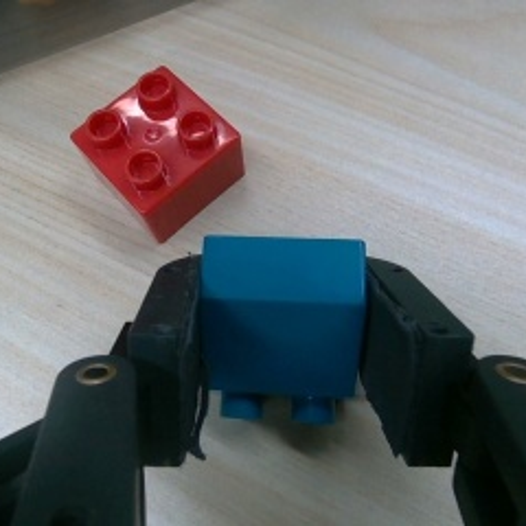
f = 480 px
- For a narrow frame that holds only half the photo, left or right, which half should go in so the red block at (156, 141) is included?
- Left
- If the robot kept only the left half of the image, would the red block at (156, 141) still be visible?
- Yes
